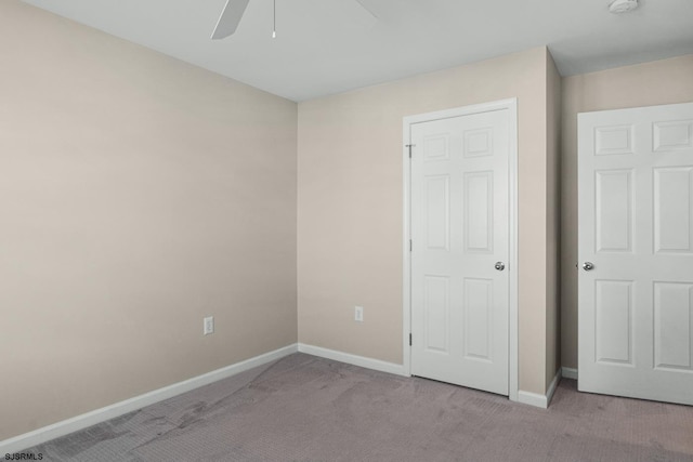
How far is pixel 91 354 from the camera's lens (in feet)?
8.29

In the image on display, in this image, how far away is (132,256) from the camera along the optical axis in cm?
274

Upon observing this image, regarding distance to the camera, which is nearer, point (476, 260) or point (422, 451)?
point (422, 451)

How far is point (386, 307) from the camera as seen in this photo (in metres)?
3.53

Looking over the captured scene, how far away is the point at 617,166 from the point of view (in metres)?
2.97

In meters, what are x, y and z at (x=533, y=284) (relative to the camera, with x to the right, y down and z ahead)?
(1.29, 0.37, 2.86)

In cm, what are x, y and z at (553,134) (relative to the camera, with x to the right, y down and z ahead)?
(154, -72, 307)

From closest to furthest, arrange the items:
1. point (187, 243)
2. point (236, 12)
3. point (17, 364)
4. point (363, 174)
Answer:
1. point (236, 12)
2. point (17, 364)
3. point (187, 243)
4. point (363, 174)

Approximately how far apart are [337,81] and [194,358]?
8.20 feet

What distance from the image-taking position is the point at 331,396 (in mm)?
2990

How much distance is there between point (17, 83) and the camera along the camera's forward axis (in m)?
2.23

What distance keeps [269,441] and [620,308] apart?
257cm

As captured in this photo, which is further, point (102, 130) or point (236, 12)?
point (102, 130)

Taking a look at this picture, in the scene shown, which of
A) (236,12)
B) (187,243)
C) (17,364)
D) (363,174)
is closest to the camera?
(236,12)

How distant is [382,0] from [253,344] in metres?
2.80

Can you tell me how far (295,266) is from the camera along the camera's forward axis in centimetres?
405

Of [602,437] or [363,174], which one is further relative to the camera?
[363,174]

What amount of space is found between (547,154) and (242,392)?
277cm

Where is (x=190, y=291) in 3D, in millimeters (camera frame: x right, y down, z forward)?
(-1168, 453, 3090)

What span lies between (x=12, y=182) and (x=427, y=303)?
2805mm

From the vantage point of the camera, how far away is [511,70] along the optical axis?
294cm

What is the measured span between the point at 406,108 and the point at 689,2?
1811 millimetres

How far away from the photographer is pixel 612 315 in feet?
9.80
